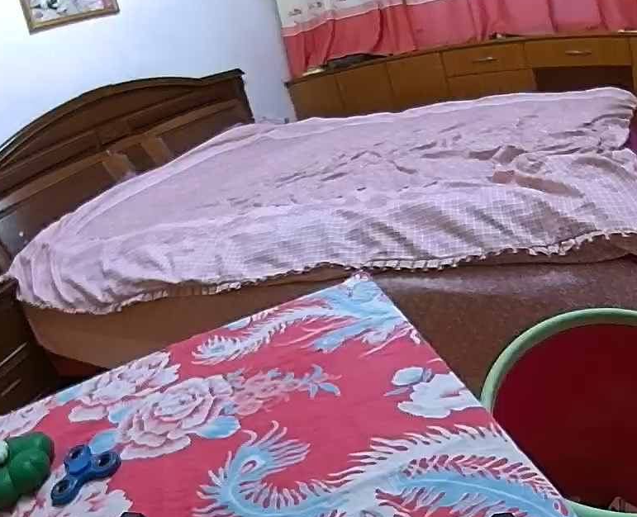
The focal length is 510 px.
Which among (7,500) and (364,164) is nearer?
(7,500)

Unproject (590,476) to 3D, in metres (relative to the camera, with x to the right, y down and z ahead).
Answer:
(0.292, 0.216, 0.450)

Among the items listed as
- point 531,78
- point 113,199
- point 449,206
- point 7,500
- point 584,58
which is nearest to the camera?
point 7,500

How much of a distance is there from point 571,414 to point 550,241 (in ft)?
1.119

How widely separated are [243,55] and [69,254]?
213.3cm

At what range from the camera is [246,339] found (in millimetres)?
526

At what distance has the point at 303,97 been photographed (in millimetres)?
3521

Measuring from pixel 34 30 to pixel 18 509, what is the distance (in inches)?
94.47

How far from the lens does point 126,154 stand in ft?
7.694

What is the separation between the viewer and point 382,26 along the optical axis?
3.168 m

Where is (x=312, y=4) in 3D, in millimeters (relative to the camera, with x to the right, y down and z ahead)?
(-43, -1842, 3341)

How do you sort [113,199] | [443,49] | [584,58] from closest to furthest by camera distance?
[113,199]
[584,58]
[443,49]

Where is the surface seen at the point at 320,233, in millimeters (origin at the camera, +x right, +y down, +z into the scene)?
(5, -48, 977)

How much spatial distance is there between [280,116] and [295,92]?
0.228 metres

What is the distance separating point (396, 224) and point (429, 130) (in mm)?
889

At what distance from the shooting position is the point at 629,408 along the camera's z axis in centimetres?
41.0

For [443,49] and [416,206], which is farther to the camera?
[443,49]

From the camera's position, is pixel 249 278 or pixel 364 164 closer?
pixel 249 278

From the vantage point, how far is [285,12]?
3442 mm

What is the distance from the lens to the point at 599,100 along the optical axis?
1580 millimetres

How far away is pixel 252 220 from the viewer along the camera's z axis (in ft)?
3.814

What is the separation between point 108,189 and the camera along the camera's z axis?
220.4cm

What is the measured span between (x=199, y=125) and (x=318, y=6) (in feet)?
4.506
